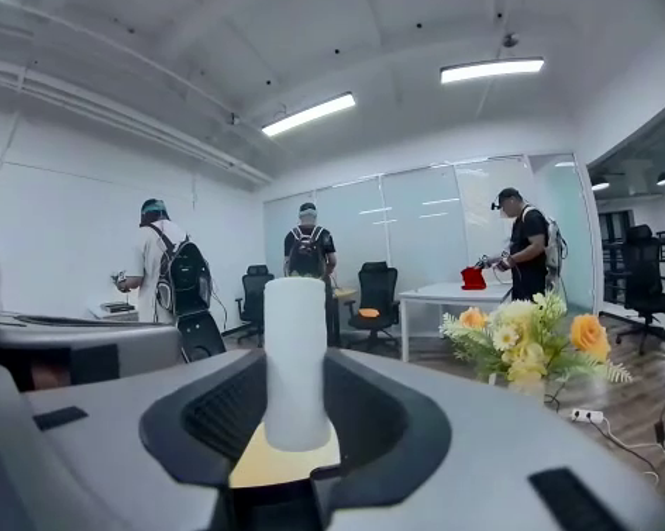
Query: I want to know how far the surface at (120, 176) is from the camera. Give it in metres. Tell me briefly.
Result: 1.54 m or so.
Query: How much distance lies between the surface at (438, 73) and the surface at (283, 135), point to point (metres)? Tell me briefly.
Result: Close to 2.62 m.
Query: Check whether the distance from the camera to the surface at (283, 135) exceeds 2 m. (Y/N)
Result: Y
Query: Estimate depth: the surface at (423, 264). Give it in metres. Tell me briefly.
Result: Looks like 2.76 m.
